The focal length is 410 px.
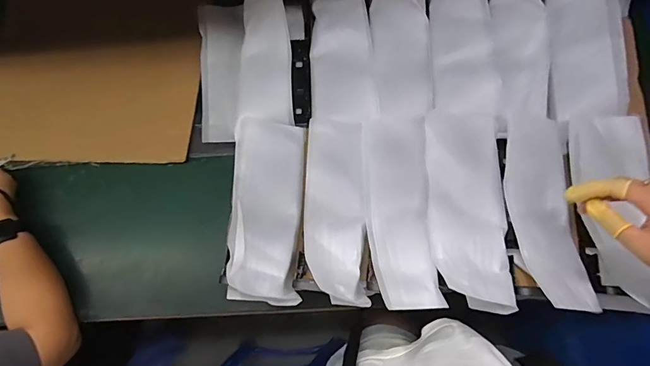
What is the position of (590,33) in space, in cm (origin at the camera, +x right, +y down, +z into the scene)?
(36.2, -20.4, 55.2)

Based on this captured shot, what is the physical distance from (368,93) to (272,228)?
0.780 feet

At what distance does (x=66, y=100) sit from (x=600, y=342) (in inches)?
42.56

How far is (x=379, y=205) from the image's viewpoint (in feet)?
1.724

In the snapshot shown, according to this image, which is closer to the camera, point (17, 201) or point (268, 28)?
point (268, 28)

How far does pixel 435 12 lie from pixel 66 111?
0.691 meters

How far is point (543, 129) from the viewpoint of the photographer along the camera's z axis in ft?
1.781

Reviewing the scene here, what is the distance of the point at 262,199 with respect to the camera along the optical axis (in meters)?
0.540

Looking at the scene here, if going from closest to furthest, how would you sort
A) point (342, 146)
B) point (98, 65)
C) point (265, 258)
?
point (265, 258), point (342, 146), point (98, 65)

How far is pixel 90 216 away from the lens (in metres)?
0.707

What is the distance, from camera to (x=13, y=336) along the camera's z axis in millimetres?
719

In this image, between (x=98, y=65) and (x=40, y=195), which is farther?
(x=98, y=65)

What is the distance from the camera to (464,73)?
57.6cm

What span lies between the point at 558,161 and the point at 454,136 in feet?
0.458

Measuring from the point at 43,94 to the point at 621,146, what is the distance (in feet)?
3.169

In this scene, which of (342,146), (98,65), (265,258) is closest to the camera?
(265,258)

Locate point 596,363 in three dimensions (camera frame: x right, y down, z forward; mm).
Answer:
(481, 319, 717)

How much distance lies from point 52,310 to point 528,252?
2.216 ft

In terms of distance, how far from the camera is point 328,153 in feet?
1.817

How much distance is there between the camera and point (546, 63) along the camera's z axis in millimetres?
562

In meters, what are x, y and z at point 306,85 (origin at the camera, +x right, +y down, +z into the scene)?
(-0.029, -0.152, 0.630)

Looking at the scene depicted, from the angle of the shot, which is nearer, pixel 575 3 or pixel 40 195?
pixel 575 3

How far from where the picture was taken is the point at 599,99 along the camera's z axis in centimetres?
54.1
